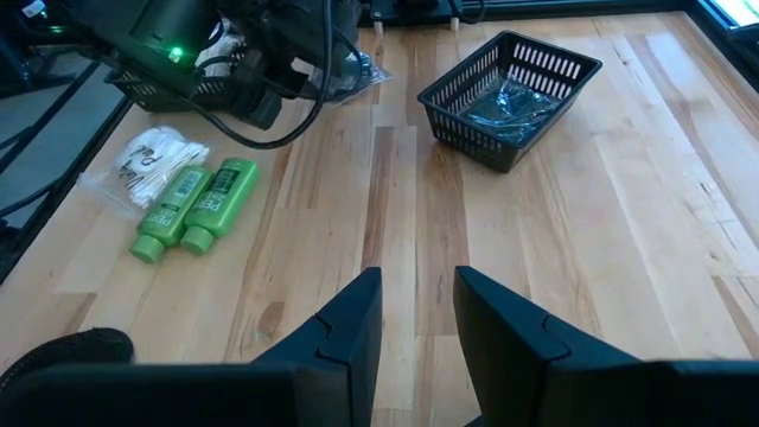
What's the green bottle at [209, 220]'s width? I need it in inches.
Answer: 1.4 inches
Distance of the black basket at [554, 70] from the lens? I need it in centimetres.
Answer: 40.2 centimetres
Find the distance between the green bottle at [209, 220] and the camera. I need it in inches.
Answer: 12.9 inches
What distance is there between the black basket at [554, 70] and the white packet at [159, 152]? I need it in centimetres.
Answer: 41.4 centimetres
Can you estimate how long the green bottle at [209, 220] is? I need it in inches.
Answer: 3.9 inches
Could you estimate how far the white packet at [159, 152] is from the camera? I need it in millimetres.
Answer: 382 millimetres
